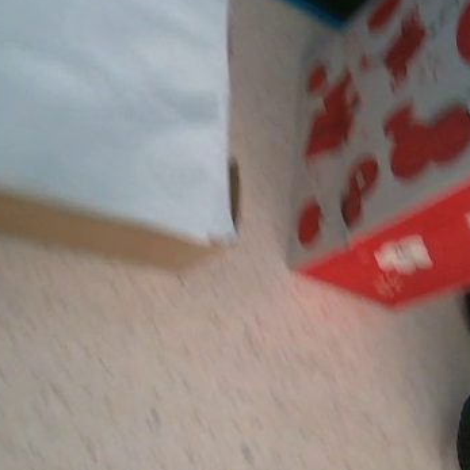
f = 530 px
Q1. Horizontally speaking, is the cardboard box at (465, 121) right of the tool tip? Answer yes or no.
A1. Yes.

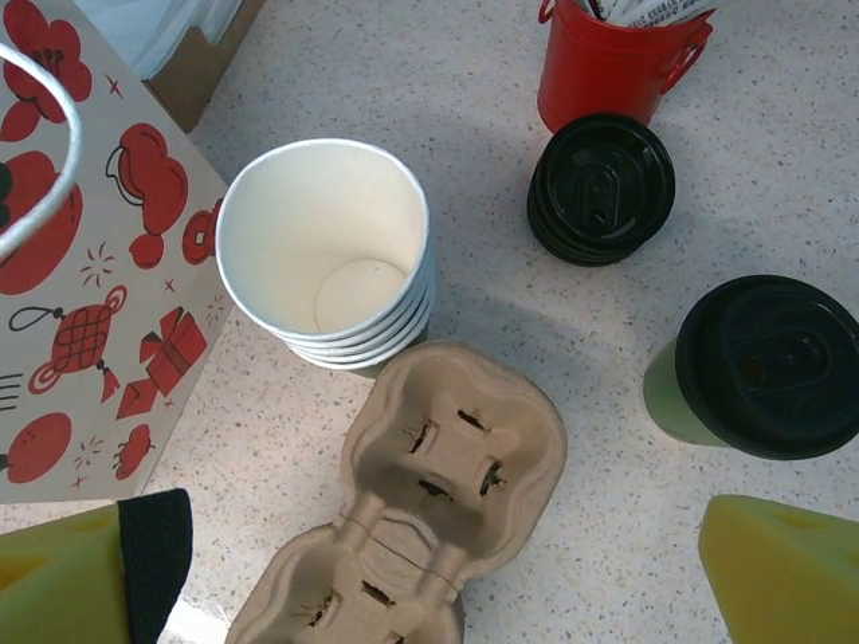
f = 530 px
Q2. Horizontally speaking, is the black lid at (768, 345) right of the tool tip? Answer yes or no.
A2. Yes.

